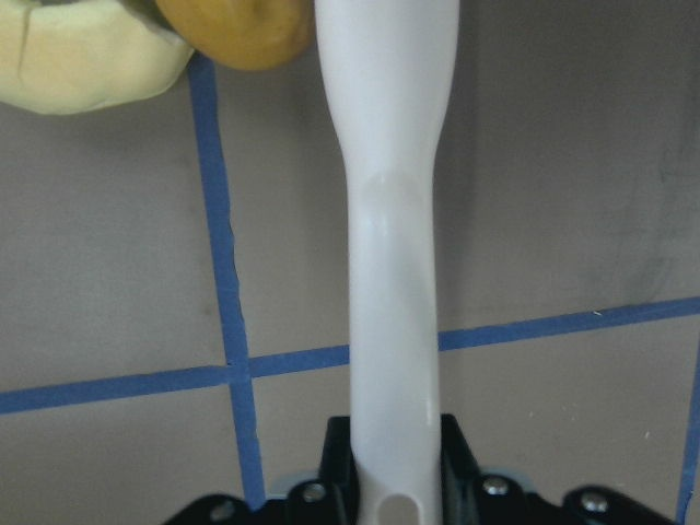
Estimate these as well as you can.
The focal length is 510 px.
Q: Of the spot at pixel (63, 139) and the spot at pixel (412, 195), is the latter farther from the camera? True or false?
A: false
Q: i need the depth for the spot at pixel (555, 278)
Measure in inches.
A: 9.4 inches
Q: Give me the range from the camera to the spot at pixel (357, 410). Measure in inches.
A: 5.4 inches
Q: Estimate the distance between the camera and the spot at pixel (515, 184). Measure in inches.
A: 8.8 inches
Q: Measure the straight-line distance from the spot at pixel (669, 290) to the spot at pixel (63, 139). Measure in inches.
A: 11.0 inches
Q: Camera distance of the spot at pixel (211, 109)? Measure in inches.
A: 7.6 inches
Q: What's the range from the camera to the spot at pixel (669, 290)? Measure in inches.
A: 10.0 inches
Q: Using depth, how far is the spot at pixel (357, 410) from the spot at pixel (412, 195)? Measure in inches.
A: 2.4 inches
